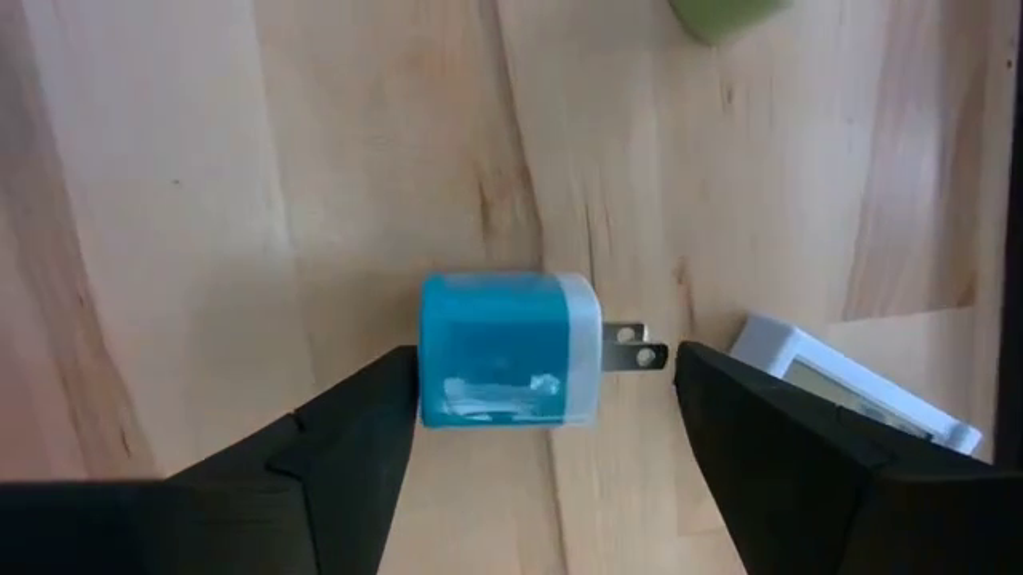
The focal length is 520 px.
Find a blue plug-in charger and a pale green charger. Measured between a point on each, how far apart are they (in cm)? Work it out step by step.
Blue plug-in charger: at (520, 345), depth ≈ 10.0 cm
Pale green charger: at (720, 23), depth ≈ 11.6 cm
Gap across the image ≈ 8.3 cm
Depth gap = 11.6 - 10.0 = 1.6 cm
Straight-line distance = √(gap across the image² + depth gap²) = √(8.3² + 1.6²) = 8.5 cm
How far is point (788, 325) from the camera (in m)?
0.13
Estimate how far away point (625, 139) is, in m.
0.12
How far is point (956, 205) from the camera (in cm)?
13.9
